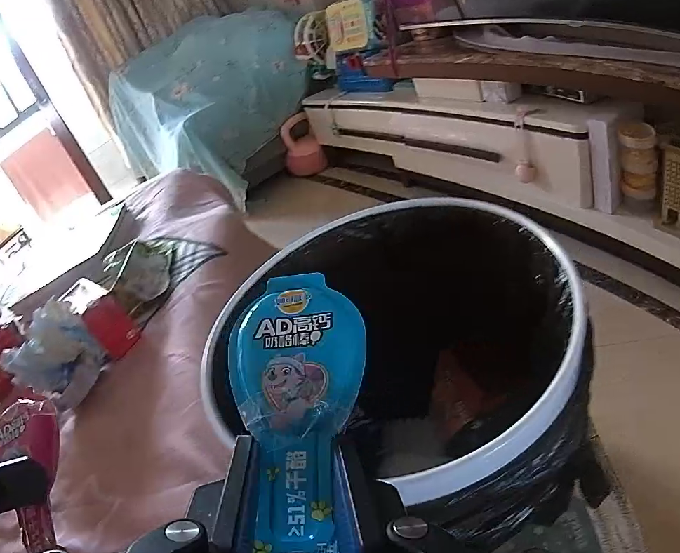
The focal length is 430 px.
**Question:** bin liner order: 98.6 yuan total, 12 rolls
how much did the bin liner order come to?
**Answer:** The bin liner order came to 98.6 yuan.

**Question:** Work out how far point 85,97 is from the camera's viewpoint.
**Answer:** 203 centimeters, roughly.

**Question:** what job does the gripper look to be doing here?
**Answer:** It looks to be throwing snack wrappers from the table into the trash bin.

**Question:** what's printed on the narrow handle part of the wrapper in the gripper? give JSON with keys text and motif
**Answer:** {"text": "≥51%干酪", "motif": "yellow paw prints"}

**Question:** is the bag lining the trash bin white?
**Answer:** No, the bag lining the bin is black.

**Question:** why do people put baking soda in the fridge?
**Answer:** It helps absorb unpleasant smells.

**Question:** Find the distance between point 561,279 and the camera.
**Answer:** Roughly 19 centimeters from the viewpoint.

**Question:** closer to camera: point 477,87 or the pink wrapper near 22,435?
**Answer:** The nearer one is the pink wrapper near 22,435.

**Question:** Which one's further back, the blue snack wrapper near 290,376 or the bin near 549,417?
**Answer:** That would be the bin.

